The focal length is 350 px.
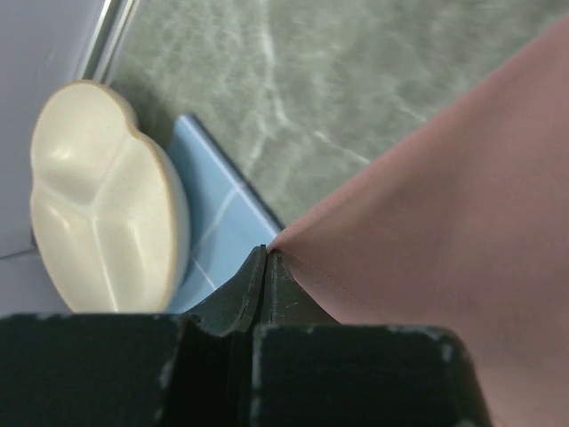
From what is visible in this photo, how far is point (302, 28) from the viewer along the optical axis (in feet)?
0.67

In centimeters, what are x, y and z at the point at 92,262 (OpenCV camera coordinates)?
(-18.2, 4.5, 32.9)

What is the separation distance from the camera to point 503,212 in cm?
16.2

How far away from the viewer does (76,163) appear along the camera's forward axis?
0.33 m

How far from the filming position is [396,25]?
17.7 centimetres

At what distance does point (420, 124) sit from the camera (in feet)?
0.59

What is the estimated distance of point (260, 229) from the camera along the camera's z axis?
0.23 m

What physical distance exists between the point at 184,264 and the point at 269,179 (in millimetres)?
95

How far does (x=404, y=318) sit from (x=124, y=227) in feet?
0.77

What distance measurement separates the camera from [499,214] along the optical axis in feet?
0.54

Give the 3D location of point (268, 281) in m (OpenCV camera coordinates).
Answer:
(-0.004, 0.020, 0.105)

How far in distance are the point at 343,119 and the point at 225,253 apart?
130 millimetres

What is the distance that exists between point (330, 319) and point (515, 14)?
0.530 ft

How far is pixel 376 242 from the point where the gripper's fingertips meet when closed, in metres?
0.06

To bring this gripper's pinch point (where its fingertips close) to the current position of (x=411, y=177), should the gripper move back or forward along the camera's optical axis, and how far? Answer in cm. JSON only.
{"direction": "forward", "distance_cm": 2.0}

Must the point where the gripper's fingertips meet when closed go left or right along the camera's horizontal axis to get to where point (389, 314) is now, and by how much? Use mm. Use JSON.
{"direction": "right", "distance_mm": 63}

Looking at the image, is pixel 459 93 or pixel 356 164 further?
pixel 356 164

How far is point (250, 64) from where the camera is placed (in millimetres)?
228

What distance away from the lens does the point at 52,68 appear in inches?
13.16

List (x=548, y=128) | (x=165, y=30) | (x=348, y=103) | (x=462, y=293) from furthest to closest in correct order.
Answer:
1. (x=165, y=30)
2. (x=348, y=103)
3. (x=462, y=293)
4. (x=548, y=128)

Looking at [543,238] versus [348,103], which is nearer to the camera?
[543,238]

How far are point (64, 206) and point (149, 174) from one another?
120 mm

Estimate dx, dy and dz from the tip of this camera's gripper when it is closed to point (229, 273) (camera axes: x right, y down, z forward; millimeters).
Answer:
(-34, 26, 112)

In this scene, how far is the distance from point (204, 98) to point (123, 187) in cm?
9.8

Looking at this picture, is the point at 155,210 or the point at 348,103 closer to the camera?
the point at 348,103

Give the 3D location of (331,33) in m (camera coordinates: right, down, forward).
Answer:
(0.027, -0.103, 0.196)

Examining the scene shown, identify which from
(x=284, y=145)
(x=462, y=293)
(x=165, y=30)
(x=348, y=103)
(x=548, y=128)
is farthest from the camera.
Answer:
(x=165, y=30)
